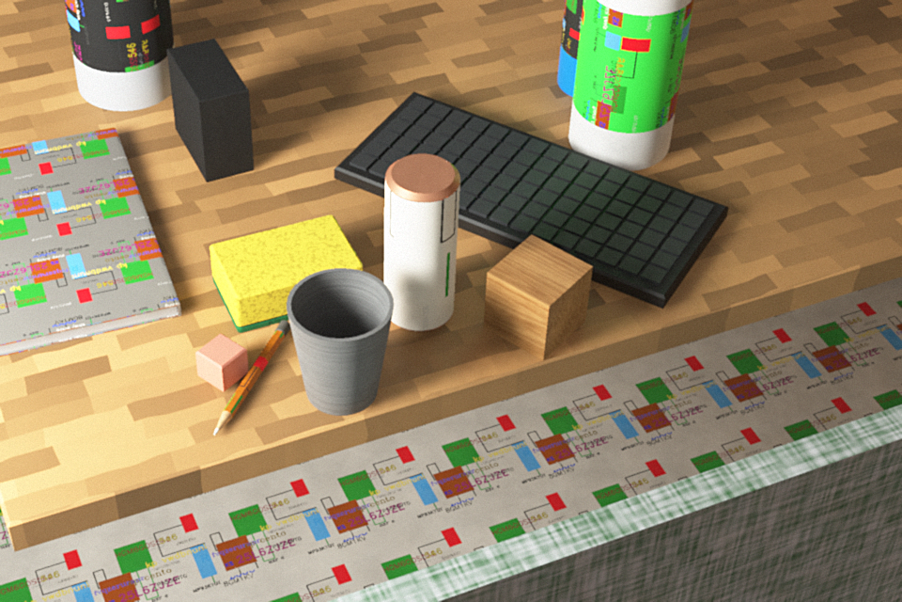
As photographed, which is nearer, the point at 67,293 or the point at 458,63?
the point at 67,293

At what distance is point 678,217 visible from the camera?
1244mm

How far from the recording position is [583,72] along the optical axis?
1275mm

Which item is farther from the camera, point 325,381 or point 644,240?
point 644,240

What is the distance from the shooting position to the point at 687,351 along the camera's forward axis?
8.221 feet

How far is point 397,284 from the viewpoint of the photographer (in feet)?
3.703

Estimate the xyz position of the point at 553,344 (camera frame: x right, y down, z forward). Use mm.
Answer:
(77, 33, 1145)

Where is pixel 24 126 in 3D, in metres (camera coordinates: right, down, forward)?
(-0.368, -0.150, 1.327)

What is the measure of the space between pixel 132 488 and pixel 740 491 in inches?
17.73

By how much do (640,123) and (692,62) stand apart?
186 mm

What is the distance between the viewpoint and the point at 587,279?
1.141 metres

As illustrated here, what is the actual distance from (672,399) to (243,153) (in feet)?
4.240

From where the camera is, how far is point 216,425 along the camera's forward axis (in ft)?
3.555

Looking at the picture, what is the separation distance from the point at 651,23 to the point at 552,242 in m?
0.188

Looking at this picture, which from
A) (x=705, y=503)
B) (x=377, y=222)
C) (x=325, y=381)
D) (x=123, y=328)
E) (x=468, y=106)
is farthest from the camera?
(x=468, y=106)

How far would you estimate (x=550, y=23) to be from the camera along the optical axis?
147.5cm

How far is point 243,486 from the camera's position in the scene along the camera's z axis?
2265 millimetres
